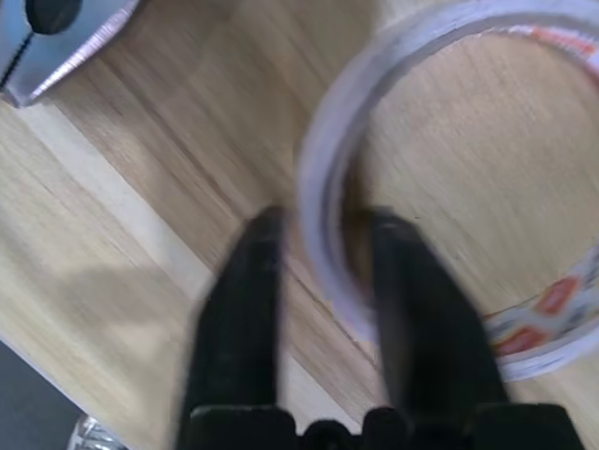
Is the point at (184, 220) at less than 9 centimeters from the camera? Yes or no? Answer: no
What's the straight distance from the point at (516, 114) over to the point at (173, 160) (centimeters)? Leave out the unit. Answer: 7.5
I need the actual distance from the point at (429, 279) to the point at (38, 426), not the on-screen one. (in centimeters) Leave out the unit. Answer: 88.4
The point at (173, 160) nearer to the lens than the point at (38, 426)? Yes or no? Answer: yes
